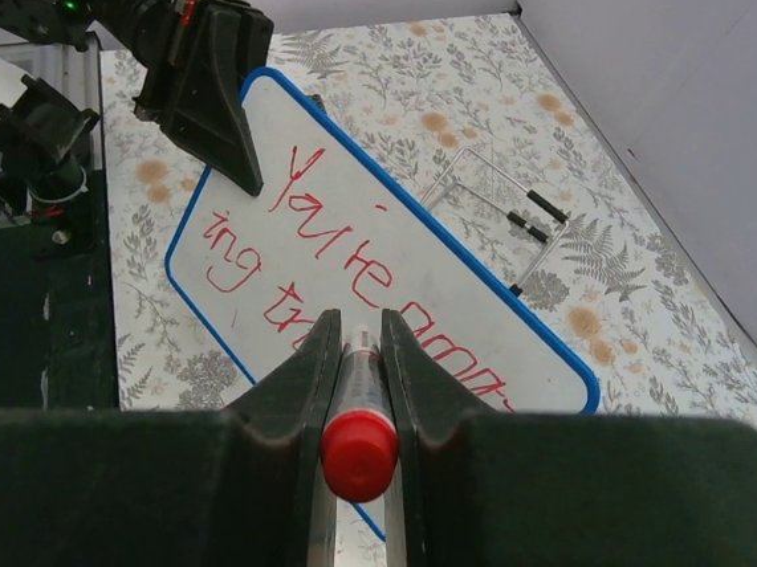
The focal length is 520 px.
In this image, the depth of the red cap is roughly 6.8 cm.
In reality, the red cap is 1.0 cm wide.
